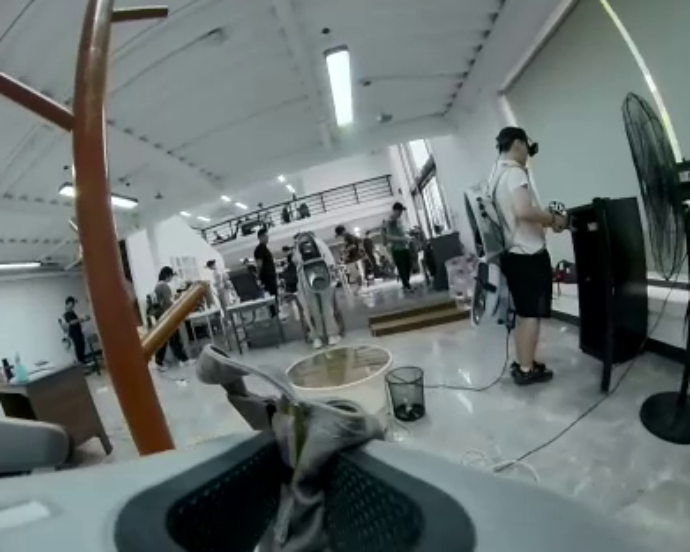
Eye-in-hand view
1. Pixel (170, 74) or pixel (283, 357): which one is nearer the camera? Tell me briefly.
It's pixel (170, 74).
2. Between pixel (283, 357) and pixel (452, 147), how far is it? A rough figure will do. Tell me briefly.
~4.0m
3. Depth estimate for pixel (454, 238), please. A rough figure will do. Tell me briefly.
Roughly 4.1m.
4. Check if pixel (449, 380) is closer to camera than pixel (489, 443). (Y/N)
N
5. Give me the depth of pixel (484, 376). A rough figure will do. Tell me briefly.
The depth is 1.8m.
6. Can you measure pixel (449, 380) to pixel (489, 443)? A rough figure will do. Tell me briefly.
Straight line: 0.8m.
